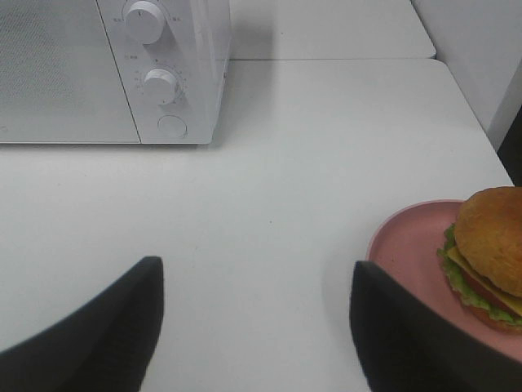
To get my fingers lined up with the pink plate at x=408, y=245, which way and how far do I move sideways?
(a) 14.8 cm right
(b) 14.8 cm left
(a)
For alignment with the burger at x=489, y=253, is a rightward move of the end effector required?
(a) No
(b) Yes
(b)
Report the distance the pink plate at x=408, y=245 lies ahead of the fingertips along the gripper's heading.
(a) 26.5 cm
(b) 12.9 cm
(a)
